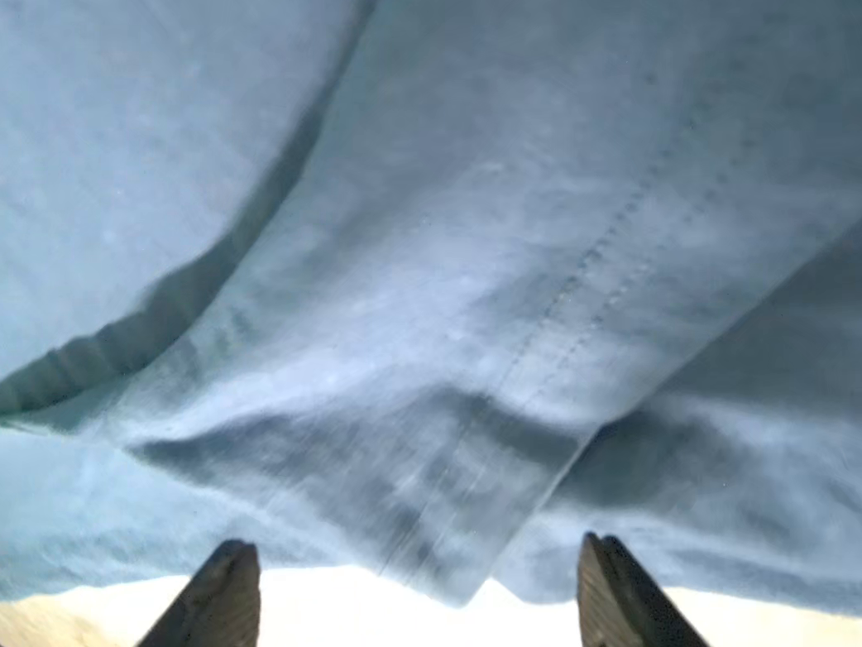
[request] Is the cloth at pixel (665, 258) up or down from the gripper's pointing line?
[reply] up
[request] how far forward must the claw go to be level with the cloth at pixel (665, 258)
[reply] 1 centimetre
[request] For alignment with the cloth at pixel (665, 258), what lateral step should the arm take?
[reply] right 4 centimetres
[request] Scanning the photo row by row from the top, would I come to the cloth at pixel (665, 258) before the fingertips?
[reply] yes
